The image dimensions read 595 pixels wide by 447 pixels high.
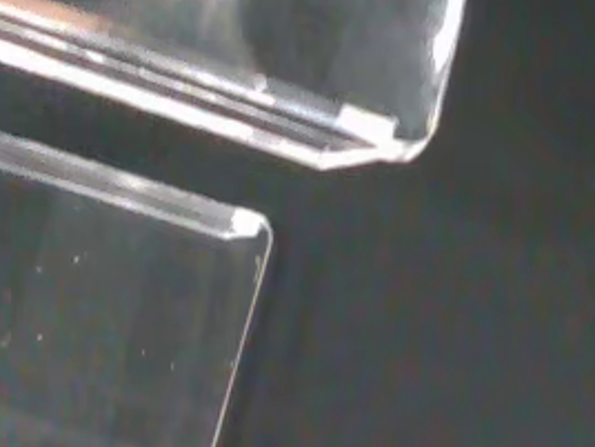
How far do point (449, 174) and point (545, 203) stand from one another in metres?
0.031

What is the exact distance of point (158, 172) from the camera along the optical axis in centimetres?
38.0

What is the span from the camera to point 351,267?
381mm

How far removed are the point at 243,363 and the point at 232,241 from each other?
35mm

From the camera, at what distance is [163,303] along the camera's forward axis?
0.363 meters

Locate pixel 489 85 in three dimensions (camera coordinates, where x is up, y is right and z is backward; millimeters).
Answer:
(43, 60, -422)

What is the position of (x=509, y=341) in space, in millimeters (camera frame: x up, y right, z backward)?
(-34, 60, -384)

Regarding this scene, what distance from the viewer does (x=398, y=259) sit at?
387mm

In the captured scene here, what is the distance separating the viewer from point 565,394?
380 millimetres

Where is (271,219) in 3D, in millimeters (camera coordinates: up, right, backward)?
(1, -7, -382)

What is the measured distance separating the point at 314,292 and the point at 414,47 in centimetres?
19.0

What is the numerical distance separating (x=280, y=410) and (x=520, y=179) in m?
0.108

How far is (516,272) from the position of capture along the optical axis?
1.294 feet

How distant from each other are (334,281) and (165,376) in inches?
2.15

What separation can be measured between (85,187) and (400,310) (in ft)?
0.303

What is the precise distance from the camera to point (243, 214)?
1.248 ft

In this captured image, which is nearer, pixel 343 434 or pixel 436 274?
pixel 343 434

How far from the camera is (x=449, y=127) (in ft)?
1.349

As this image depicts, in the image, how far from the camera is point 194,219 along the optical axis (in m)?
0.376
